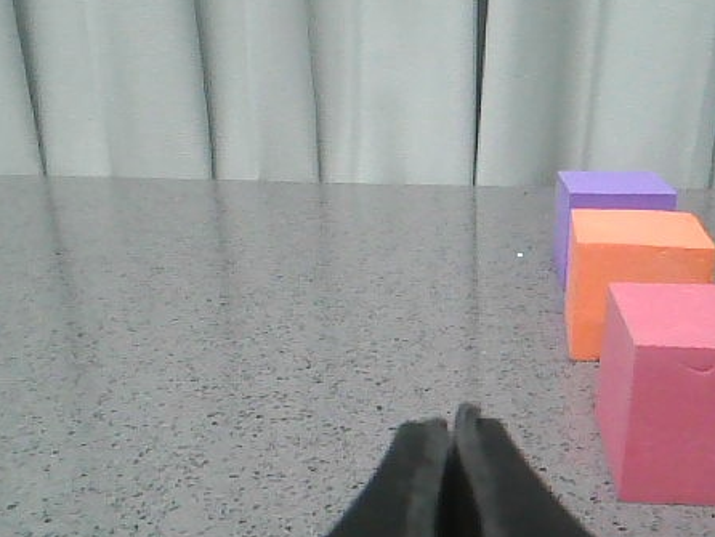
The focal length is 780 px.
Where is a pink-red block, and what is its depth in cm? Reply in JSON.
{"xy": [709, 366], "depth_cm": 25.8}
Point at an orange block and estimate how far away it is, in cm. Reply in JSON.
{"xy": [616, 246], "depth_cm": 36.2}
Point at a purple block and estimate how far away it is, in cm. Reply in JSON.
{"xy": [634, 189], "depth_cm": 46.2}
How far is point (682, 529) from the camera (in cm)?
26.2
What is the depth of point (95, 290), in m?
0.475
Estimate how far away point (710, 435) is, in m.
0.265
